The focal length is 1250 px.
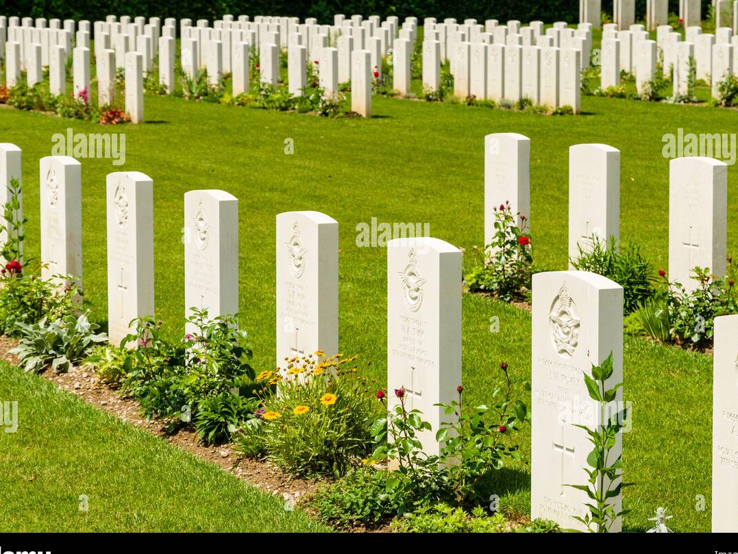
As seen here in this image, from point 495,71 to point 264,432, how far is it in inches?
563

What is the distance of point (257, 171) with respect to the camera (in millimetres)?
15168

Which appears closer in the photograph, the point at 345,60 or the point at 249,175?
the point at 249,175

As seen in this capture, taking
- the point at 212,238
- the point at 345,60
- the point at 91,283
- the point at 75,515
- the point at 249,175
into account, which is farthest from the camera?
the point at 345,60

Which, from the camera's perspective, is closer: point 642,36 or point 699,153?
point 699,153

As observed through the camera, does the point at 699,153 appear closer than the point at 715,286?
No

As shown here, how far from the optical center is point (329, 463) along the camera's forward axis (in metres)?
6.79

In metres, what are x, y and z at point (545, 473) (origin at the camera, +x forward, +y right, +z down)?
(5.79, 0.82, 0.91)

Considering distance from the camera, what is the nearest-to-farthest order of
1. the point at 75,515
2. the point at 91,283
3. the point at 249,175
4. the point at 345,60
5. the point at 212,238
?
the point at 75,515, the point at 212,238, the point at 91,283, the point at 249,175, the point at 345,60

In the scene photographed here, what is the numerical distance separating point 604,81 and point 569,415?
57.9 ft

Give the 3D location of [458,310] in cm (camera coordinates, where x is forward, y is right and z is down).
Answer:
(630, 45, 17)

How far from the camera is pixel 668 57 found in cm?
2391

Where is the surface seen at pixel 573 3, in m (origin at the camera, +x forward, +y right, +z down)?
(40.85, 6.71, -8.97)

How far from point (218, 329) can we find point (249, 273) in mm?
3295

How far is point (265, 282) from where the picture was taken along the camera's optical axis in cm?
1062

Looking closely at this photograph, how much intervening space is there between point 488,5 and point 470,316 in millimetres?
32493

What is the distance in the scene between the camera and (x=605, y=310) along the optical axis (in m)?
5.36

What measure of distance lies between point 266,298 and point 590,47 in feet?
53.6

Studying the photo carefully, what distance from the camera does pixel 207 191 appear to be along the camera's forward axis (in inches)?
307

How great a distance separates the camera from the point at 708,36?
2272 cm

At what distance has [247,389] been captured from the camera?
7.88 metres

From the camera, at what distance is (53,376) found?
870 centimetres

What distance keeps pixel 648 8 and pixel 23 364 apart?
30.4 meters
